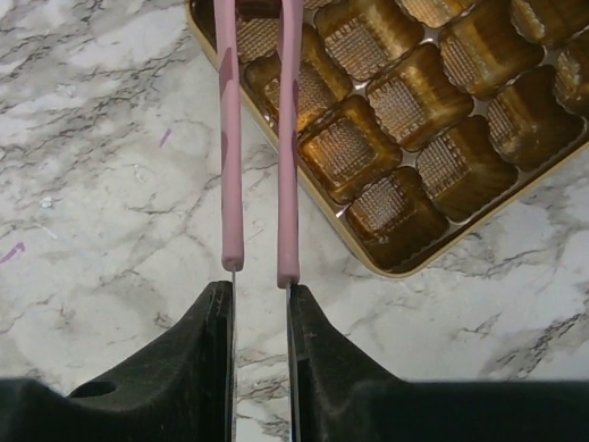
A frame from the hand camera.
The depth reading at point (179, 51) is 12 in.
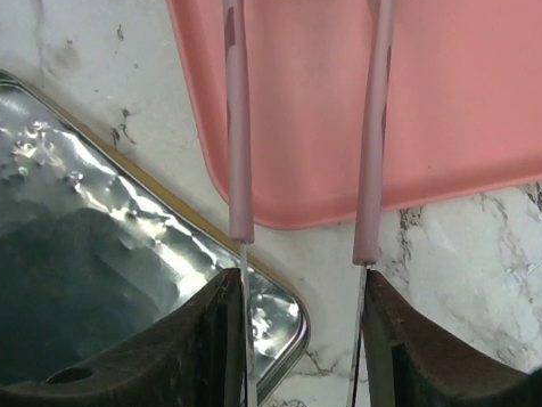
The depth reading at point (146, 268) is 9 in.
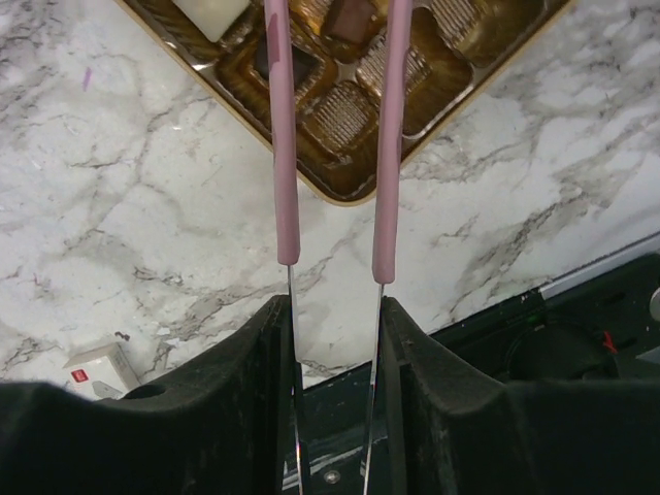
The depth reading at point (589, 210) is 11 in.
